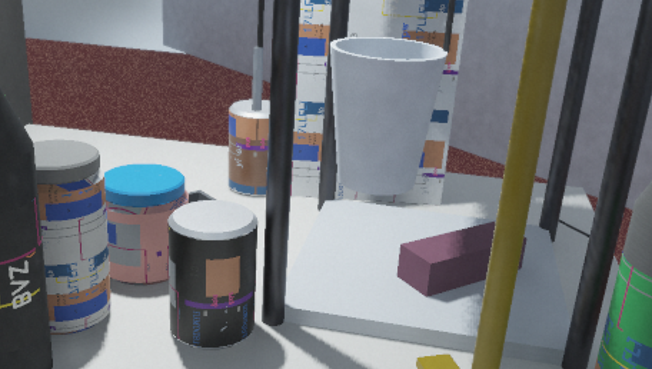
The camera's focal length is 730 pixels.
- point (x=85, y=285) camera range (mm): 614
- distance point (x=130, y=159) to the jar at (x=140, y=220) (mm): 374
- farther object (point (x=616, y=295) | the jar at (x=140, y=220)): jar at (x=140, y=220)
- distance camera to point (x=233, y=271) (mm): 595
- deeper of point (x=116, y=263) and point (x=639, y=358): point (x=116, y=263)
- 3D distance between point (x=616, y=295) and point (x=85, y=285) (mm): 417
